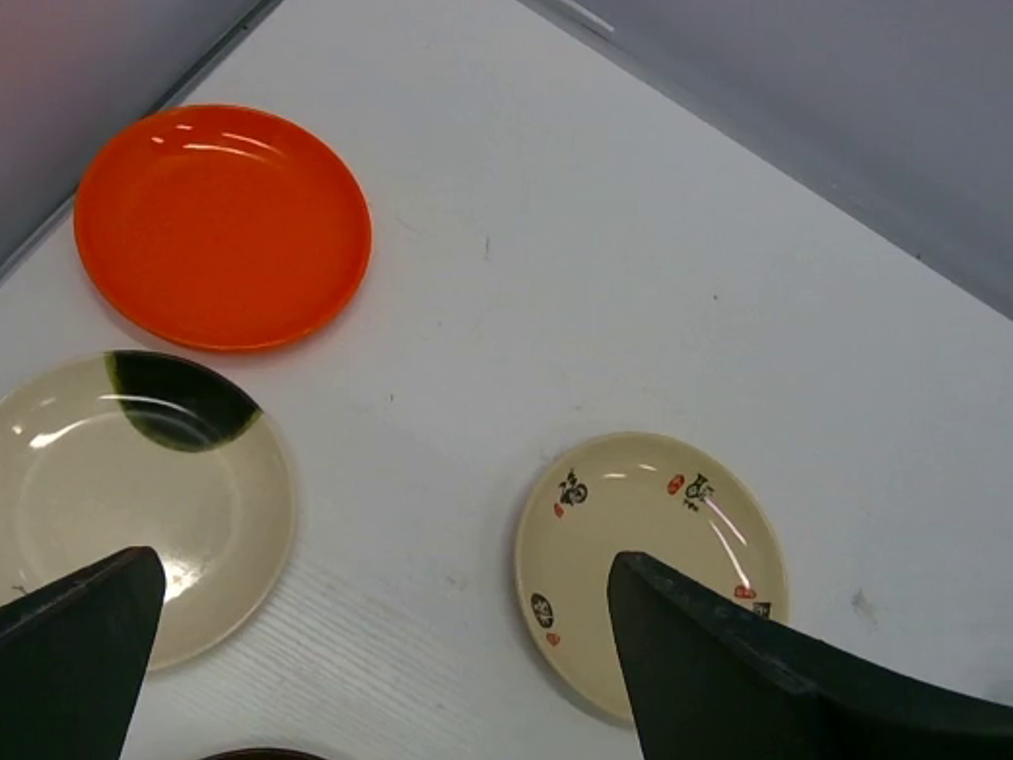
Query: For someone looking through this camera's viewfinder, is the orange plate at pixel (220, 220) on their left or right?
Result: Left.
Query: A crop window starts centred on the image; to move it farther from the orange plate at pixel (220, 220), should it slide left or right?
Result: Right.
